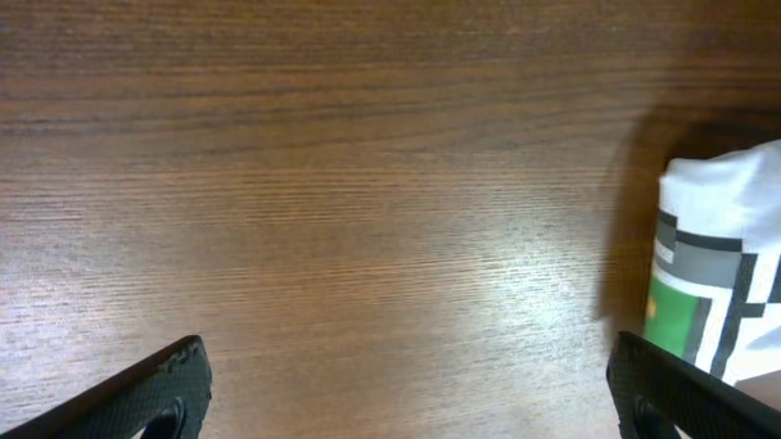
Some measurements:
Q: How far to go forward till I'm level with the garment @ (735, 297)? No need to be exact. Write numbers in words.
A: four inches
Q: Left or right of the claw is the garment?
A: right
